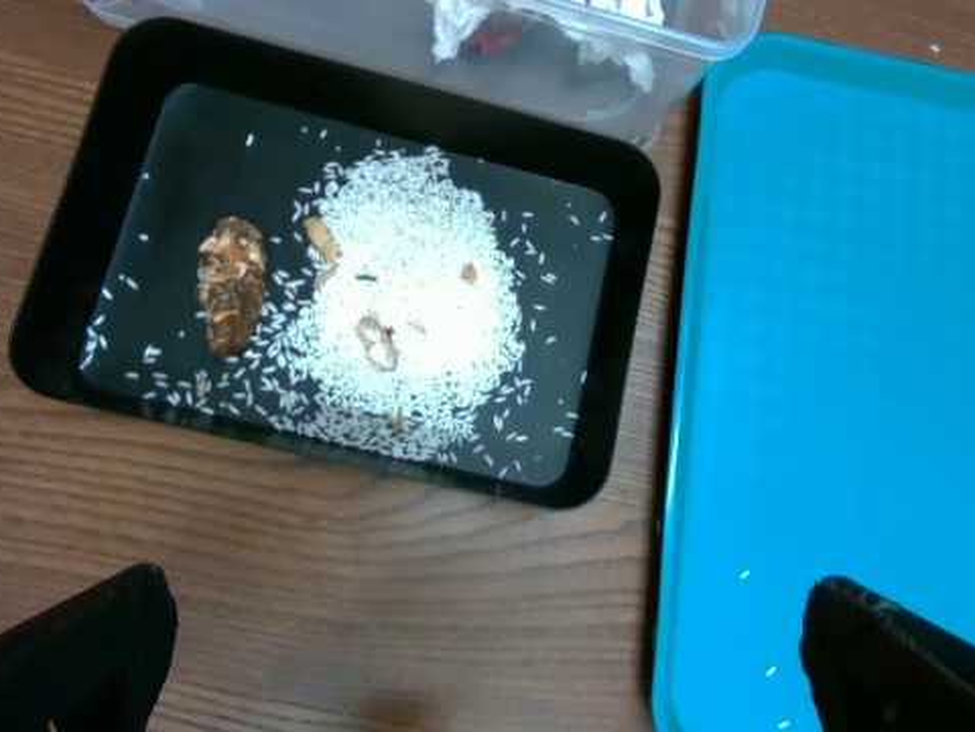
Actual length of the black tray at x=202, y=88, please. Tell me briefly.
273 millimetres, roughly.
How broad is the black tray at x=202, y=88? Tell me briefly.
Best guess: 188 millimetres.
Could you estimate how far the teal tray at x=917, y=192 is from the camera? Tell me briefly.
That's 395 millimetres.
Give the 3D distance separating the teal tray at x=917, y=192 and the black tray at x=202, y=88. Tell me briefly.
About 414 millimetres.
